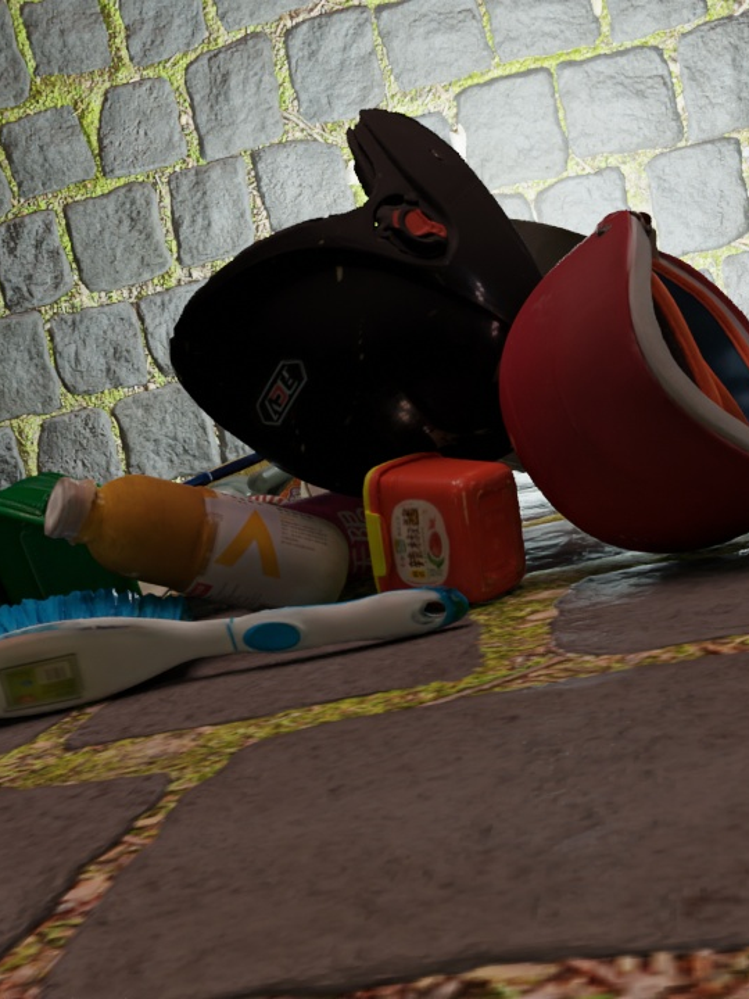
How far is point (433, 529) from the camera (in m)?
0.733
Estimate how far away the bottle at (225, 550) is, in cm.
79.2
